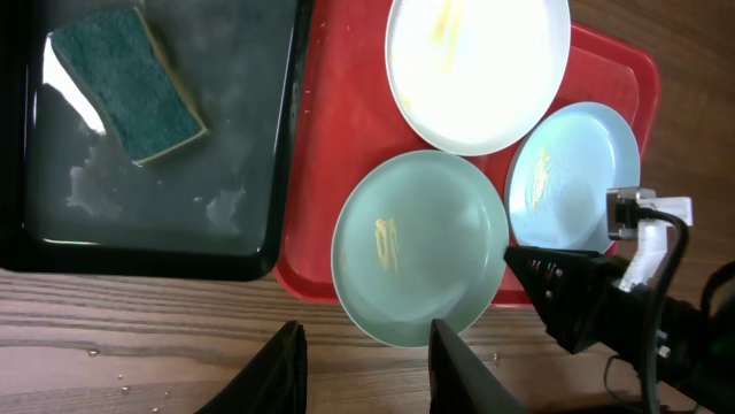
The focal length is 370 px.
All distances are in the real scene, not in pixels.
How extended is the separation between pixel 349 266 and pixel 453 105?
0.18 meters

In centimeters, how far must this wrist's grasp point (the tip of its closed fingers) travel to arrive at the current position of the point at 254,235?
24.4

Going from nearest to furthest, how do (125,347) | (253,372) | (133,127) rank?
1. (253,372)
2. (133,127)
3. (125,347)

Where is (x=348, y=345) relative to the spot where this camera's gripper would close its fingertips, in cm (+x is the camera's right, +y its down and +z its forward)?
(-1.8, 10.3, 27.5)

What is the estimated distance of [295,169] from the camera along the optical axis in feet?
1.05

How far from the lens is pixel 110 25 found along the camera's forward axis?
0.773ft

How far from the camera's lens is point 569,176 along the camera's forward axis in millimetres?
417

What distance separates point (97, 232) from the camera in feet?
0.92

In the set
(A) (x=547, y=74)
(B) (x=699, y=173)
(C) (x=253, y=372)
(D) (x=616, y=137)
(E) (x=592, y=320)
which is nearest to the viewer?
(C) (x=253, y=372)

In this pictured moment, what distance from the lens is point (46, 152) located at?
10.25 inches

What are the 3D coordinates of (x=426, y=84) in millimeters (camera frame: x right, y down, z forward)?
(54, -113, 340)

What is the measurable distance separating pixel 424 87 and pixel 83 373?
374 millimetres

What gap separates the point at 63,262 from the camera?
0.880 feet

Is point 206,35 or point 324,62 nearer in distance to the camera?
point 206,35

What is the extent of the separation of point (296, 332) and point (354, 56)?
0.28 meters

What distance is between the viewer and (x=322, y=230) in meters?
0.34

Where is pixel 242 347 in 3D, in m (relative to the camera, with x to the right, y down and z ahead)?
(-0.113, 0.126, 0.335)

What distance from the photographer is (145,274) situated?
286mm

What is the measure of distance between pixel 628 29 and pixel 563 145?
0.493 ft

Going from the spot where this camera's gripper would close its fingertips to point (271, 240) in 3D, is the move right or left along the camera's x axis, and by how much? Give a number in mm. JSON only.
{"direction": "left", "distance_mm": 82}

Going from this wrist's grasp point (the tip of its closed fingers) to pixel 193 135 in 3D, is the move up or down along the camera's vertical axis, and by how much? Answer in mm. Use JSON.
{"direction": "up", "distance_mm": 85}

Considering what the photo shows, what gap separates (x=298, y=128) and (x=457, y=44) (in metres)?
0.17

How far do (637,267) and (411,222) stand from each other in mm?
182

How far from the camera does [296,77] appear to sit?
29.5 cm

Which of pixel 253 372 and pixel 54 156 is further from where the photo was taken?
pixel 54 156

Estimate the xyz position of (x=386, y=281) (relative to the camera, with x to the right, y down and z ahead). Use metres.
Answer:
(0.018, 0.070, 0.359)
